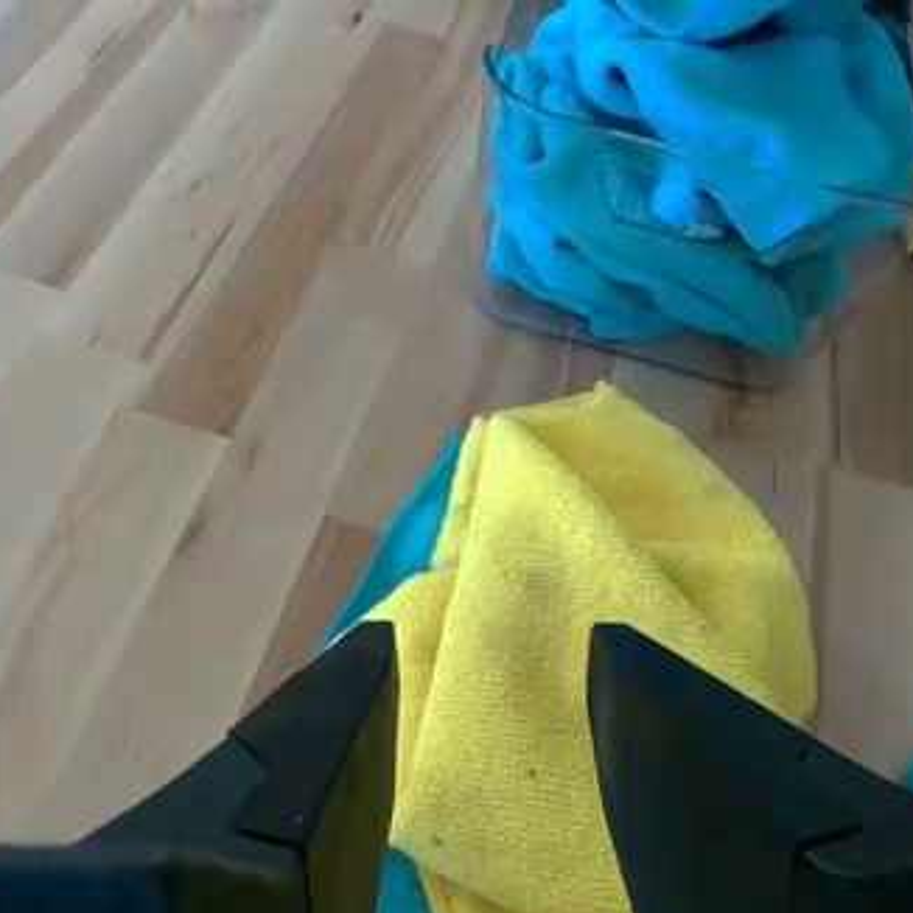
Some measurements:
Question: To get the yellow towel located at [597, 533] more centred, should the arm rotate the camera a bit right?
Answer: yes

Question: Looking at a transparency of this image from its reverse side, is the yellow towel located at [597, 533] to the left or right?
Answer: left

